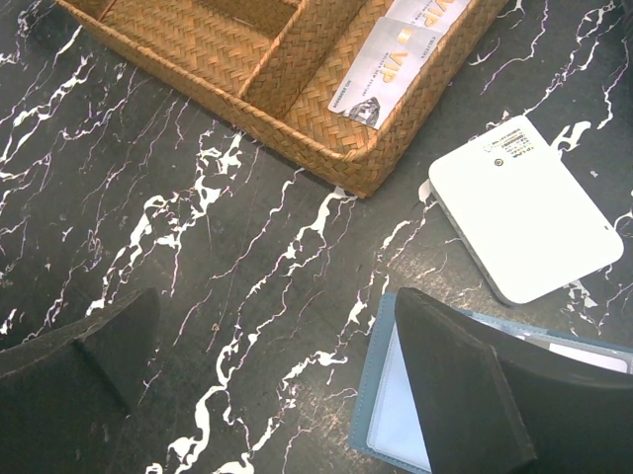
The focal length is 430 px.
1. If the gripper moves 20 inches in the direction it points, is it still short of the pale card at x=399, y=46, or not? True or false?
False
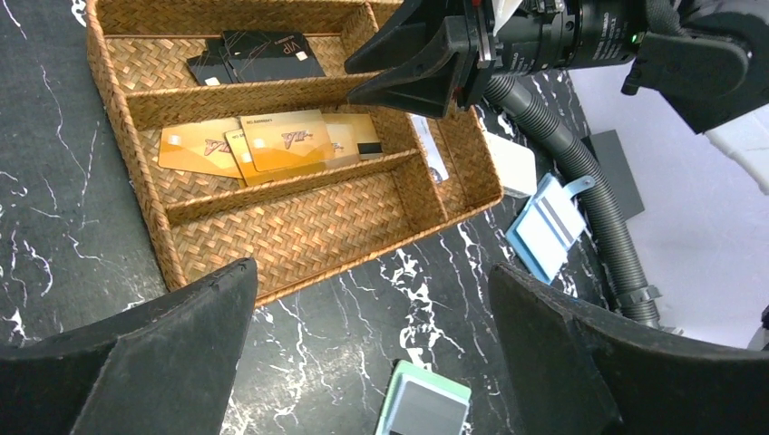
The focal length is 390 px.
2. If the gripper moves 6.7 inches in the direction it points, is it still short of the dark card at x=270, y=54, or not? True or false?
True
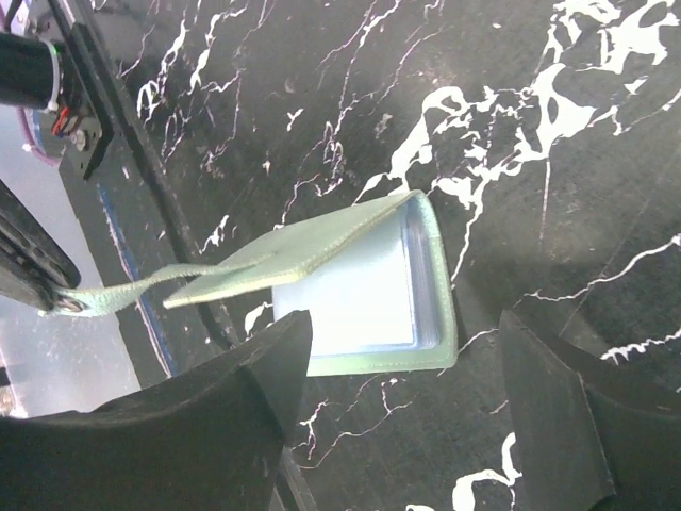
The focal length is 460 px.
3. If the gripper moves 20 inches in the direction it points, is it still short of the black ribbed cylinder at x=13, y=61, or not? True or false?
False
